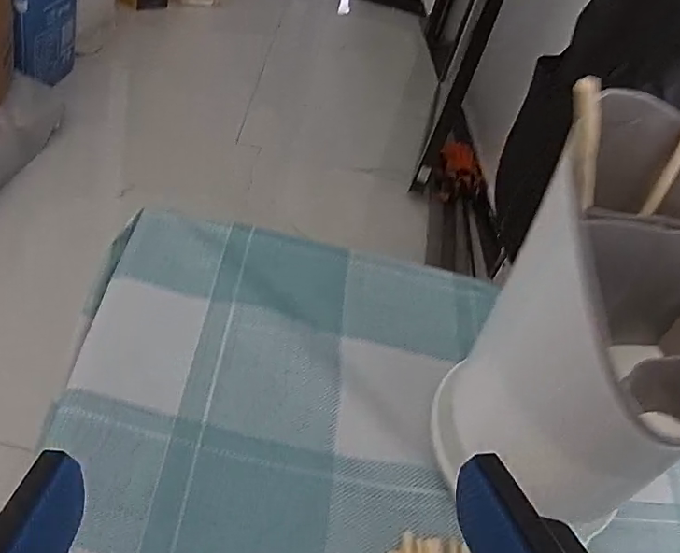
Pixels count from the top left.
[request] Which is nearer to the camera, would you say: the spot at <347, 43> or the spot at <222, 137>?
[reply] The spot at <222, 137>
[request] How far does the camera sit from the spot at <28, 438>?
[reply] 60 centimeters
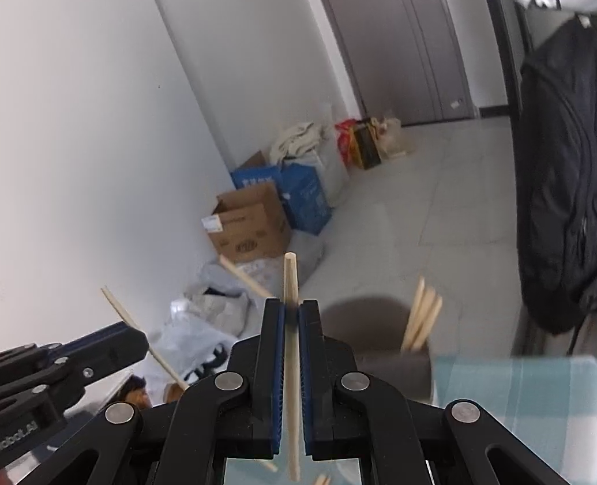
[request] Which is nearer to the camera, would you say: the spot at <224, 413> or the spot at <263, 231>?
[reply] The spot at <224, 413>
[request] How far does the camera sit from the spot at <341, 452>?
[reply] 8 centimeters
